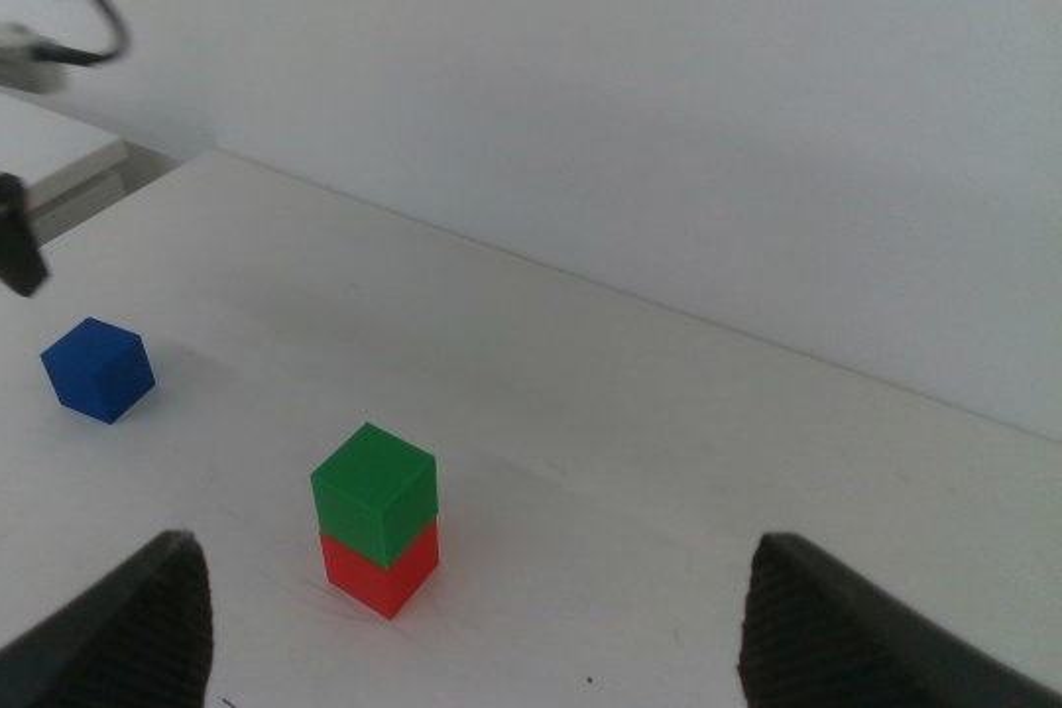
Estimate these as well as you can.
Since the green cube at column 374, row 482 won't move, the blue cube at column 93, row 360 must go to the right in the image to meet it.
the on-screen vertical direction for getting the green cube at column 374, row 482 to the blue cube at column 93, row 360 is up
